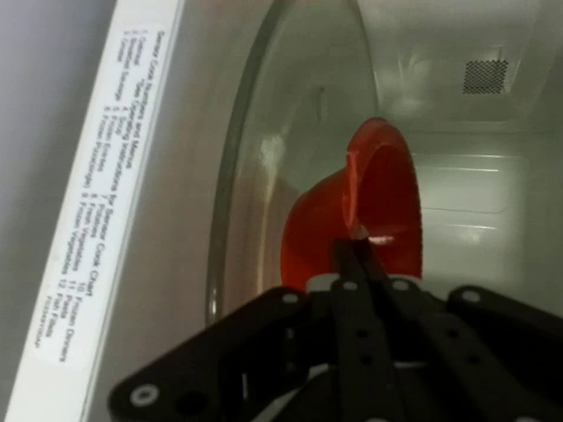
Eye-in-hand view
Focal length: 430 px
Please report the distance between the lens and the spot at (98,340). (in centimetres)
In this image, the depth of the spot at (98,340) is roughly 13.6 centimetres.
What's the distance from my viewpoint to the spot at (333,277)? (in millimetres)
The z-distance from the camera to the spot at (333,277) is 144 millimetres.
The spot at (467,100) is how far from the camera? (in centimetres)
The spot at (467,100) lies at roughly 47.7 centimetres from the camera.
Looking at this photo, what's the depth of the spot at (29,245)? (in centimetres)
The distance between the lens and the spot at (29,245) is 17.5 centimetres.
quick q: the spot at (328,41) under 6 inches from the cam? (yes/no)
no
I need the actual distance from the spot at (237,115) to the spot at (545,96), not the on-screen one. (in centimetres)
The spot at (237,115) and the spot at (545,96) are 39.7 centimetres apart.
